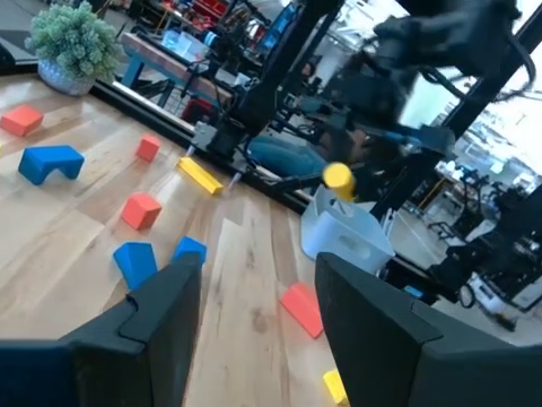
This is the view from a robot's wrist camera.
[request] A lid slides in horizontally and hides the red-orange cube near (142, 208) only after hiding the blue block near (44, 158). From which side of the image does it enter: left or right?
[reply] left
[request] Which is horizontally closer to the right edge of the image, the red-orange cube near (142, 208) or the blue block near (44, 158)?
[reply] the red-orange cube
